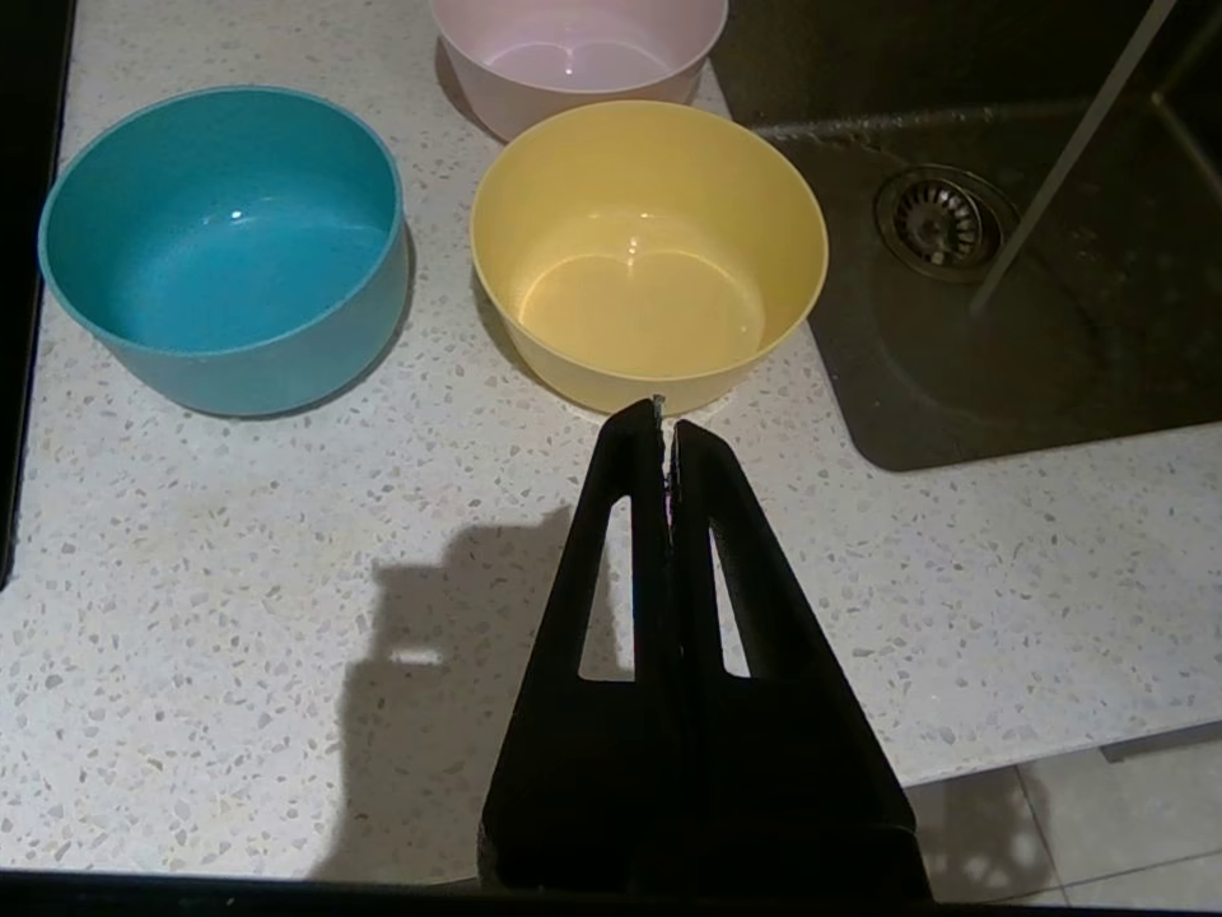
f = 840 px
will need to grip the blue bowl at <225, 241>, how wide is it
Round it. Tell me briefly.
Around 12cm across.
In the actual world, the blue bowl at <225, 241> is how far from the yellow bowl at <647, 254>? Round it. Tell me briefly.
~17cm
